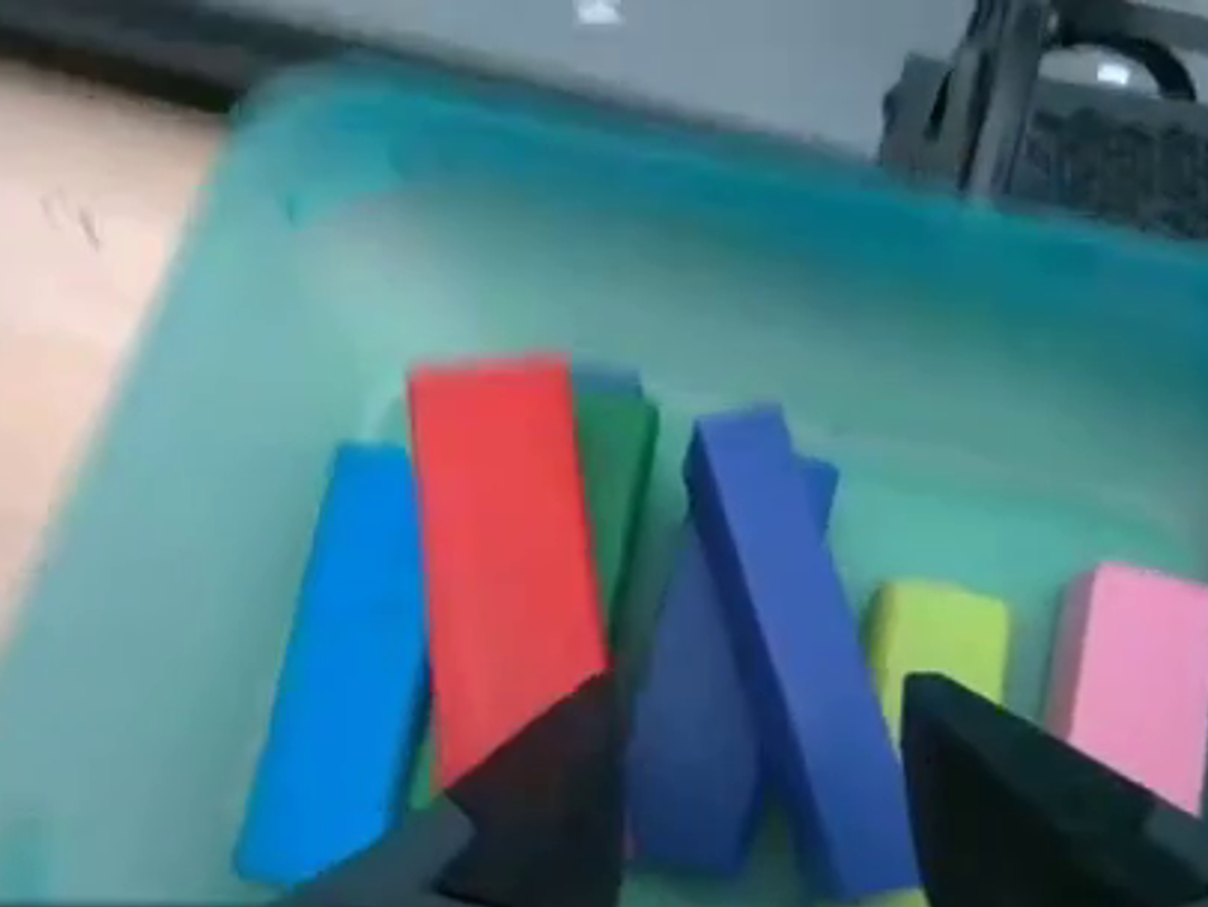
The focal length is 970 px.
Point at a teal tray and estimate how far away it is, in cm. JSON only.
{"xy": [1081, 392], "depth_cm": 18.0}
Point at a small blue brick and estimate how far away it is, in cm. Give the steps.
Pixel: (690, 732)
Edges: (684, 869), (712, 584)
Apparent size = sqrt((712 - 684)^2 + (869 - 584)^2) = 286 px
Real size: about 4.5 cm
Depth = focal length * real size / apparent size = 970 * 4.5 / 286 = 15.3 cm
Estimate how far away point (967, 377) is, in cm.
18.5
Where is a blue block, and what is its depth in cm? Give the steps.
Pixel: (830, 756)
Edges: (724, 415), (873, 893)
Apparent size = sqrt((873 - 724)^2 + (893 - 415)^2) = 501 px
Real size: about 7.5 cm
Depth = focal length * real size / apparent size = 970 * 7.5 / 501 = 14.5 cm
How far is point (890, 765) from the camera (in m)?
0.143
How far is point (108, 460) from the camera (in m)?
0.122
